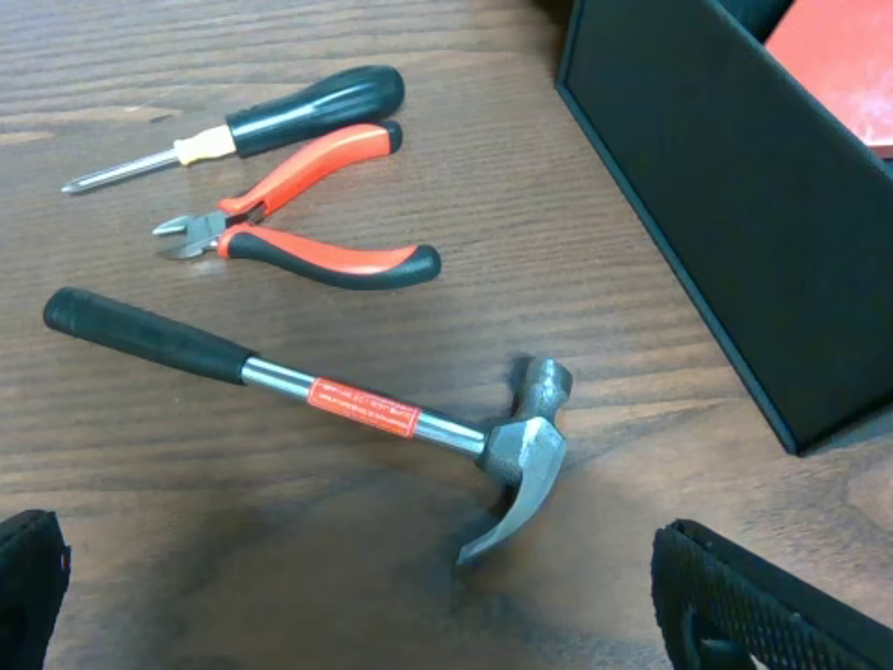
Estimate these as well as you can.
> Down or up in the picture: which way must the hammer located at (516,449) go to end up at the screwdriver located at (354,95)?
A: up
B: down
A: up
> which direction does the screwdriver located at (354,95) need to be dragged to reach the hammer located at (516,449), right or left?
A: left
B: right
B: right
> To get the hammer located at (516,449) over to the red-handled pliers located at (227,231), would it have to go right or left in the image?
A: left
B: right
A: left
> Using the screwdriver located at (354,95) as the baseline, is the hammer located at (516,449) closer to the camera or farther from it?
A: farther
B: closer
B: closer
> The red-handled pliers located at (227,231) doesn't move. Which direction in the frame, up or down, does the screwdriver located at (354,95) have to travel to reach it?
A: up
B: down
B: down
